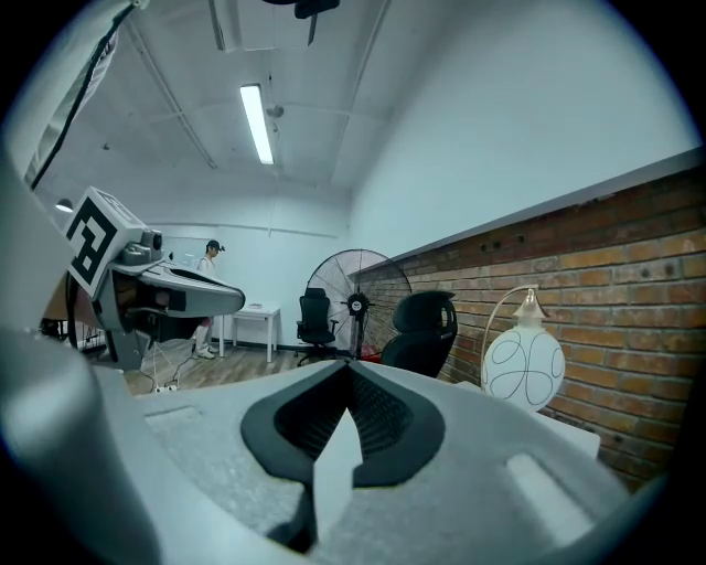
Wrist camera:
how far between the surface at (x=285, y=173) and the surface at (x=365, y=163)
They're about 161 centimeters apart.

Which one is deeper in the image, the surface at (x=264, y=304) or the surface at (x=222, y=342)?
Farther: the surface at (x=264, y=304)

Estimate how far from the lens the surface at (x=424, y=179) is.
94 centimeters or so.

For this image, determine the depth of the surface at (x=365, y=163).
Roughly 227 centimeters from the viewpoint.

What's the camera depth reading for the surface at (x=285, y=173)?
279 centimeters or so.

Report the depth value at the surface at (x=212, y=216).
Roughly 256 centimeters.

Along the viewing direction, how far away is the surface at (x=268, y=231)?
279 centimeters from the camera.

